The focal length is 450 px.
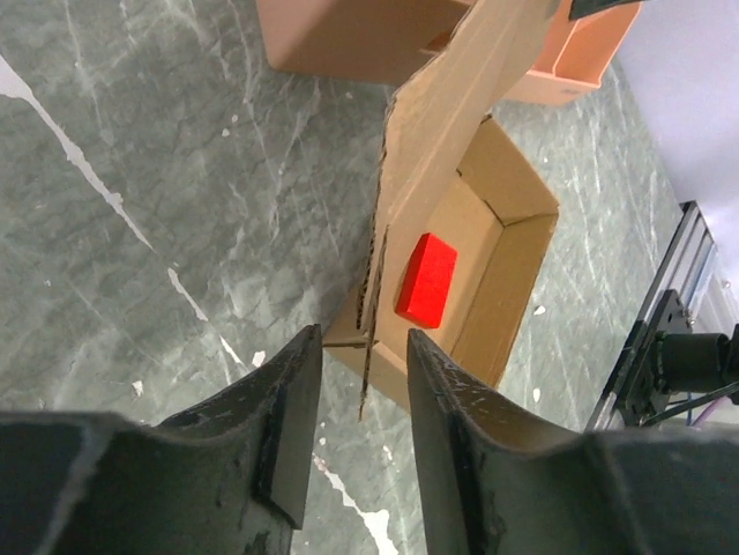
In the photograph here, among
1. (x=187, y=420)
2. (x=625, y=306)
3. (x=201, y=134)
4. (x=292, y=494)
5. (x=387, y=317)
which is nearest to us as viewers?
(x=187, y=420)

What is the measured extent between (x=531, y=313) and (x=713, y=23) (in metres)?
0.447

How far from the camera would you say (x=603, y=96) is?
522 millimetres

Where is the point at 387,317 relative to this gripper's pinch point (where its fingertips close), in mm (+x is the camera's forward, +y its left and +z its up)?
(138, -11, -4)

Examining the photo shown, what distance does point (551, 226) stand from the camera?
1.084 ft

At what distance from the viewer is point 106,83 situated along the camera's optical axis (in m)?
0.210

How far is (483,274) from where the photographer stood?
34.7cm

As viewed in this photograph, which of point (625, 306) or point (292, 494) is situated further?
point (625, 306)

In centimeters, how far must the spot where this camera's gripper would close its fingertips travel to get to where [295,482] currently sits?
5.4

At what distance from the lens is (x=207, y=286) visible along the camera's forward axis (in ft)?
0.740

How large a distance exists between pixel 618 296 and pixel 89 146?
1.591 ft

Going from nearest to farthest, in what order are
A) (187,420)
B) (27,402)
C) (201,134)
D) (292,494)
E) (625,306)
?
1. (187,420)
2. (292,494)
3. (27,402)
4. (201,134)
5. (625,306)

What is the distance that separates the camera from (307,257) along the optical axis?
261 millimetres

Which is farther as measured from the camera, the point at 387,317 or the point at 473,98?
the point at 387,317

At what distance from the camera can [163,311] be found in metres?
0.212

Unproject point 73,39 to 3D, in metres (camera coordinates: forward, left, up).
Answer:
(0.204, 0.135, 0.110)

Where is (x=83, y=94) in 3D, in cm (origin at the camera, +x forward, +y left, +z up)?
(20.3, 13.0, 8.5)

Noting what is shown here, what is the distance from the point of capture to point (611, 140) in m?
0.518

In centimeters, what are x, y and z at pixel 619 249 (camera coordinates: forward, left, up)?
(49.4, -27.6, 3.5)

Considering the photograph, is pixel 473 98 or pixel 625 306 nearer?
pixel 473 98

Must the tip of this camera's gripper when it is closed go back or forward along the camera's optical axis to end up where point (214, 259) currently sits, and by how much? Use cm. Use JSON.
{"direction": "forward", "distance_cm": 8.0}

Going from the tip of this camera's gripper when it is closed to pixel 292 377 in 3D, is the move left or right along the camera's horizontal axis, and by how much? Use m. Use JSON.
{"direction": "left", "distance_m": 0.018}

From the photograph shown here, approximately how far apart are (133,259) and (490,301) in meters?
0.228

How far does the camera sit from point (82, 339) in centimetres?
19.2

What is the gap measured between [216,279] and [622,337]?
425 mm

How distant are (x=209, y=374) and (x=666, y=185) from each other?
63.6cm

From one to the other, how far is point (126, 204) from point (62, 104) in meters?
0.049
